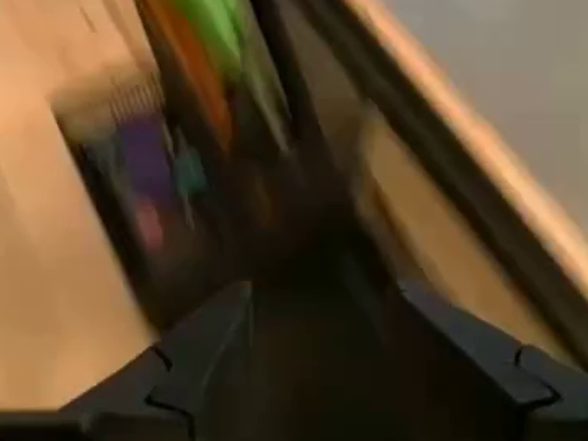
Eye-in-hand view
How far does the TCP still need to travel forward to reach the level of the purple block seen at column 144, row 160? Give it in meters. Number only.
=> 0.171
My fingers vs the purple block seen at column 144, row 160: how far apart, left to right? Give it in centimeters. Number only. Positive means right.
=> -8.0
